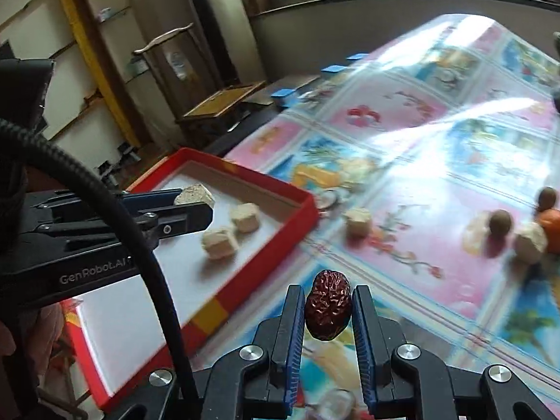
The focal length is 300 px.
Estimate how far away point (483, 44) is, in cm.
41.6
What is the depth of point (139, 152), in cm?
171.1
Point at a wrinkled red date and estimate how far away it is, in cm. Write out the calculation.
Position in the image: (329, 301)
Edge pixels: (323, 340), (333, 270)
Span in pixels = √((333 − 323)² + (340 − 270)²) = 71 px
True span ≈ 2.9 cm
Distance = focal length × true span / span in pixels = 300 × 2.9 / 71 = 12.3 cm
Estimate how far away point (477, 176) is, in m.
0.28
